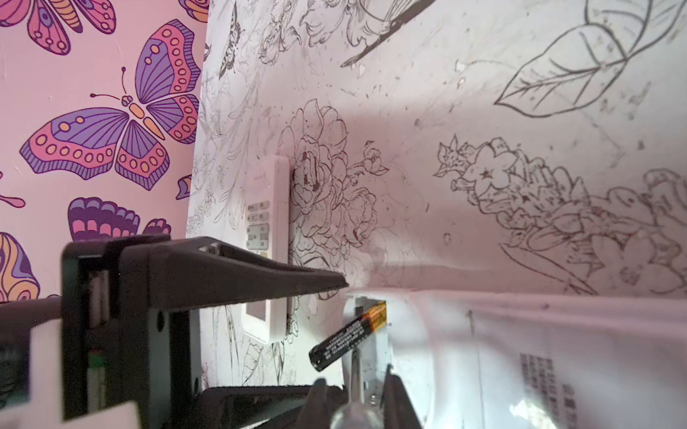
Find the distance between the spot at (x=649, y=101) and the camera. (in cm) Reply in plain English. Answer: In this image, the depth of the spot at (x=649, y=101) is roughly 9.0 centimeters.
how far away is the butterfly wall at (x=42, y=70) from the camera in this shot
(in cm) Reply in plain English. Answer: The butterfly wall at (x=42, y=70) has a depth from the camera of 47.3 centimeters.
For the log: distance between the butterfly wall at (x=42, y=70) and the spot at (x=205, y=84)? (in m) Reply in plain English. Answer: The Euclidean distance from the butterfly wall at (x=42, y=70) to the spot at (x=205, y=84) measures 0.212 meters.
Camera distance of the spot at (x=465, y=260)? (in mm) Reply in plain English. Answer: In camera coordinates, the spot at (x=465, y=260) has a depth of 136 millimeters.
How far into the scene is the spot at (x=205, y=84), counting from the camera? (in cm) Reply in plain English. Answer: In camera coordinates, the spot at (x=205, y=84) has a depth of 50.3 centimeters.
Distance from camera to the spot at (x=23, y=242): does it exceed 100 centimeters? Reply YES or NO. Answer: NO
